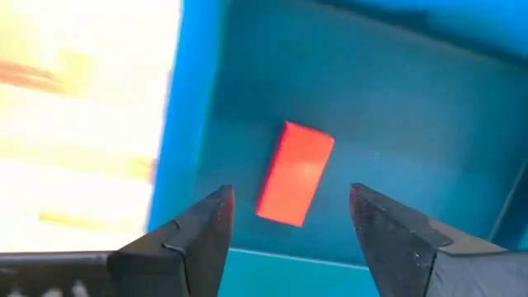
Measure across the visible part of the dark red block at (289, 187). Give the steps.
Real size ≈ 6.4 cm
Endpoints: (278, 222), (310, 128)
Apparent size = sqrt((310 - 278)^2 + (222 - 128)^2) = 99 px
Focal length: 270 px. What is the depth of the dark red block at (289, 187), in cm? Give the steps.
Depth = focal length * real size / apparent size = 270 * 6.4 / 99 = 17.5 cm
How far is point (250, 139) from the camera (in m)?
0.176
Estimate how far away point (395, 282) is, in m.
0.075
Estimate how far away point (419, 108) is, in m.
0.184
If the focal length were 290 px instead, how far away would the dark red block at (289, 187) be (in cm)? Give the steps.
Depth = focal length * real size / apparent size = 290 * 6.4 / 99 = 18.7 cm
